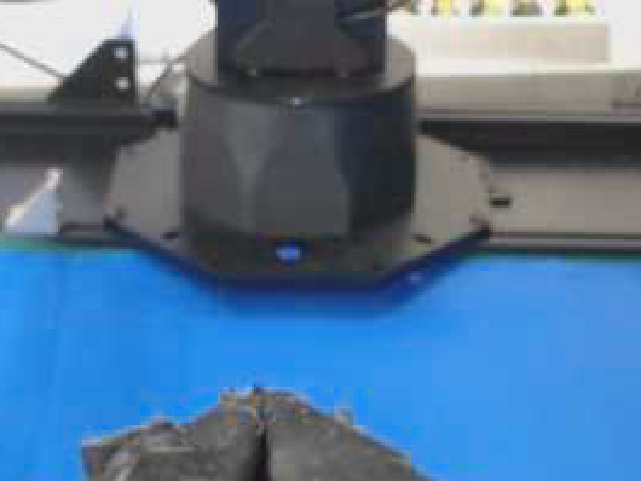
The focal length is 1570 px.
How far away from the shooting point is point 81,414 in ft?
2.174

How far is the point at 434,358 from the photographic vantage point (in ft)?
2.318

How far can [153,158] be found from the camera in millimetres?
866

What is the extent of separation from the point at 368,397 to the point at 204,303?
4.44 inches

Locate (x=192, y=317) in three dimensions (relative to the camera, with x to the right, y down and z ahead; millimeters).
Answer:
(-60, 36, 739)

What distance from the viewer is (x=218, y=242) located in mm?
773

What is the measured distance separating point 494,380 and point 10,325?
226mm

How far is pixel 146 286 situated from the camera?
76.5cm

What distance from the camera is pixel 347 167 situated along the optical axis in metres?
0.763

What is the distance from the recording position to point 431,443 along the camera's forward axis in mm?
646

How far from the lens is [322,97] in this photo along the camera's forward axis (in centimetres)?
74.3

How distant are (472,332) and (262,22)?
0.172 m

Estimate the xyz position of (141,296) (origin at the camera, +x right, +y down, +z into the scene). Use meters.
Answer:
(-0.086, 0.027, 0.755)

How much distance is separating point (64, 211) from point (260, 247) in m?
0.128

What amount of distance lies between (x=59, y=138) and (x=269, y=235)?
20.8 cm

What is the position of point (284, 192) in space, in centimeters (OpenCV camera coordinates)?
(-1.8, -2.3, 76.4)

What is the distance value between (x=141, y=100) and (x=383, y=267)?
11.02 inches

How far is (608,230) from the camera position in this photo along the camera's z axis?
824mm
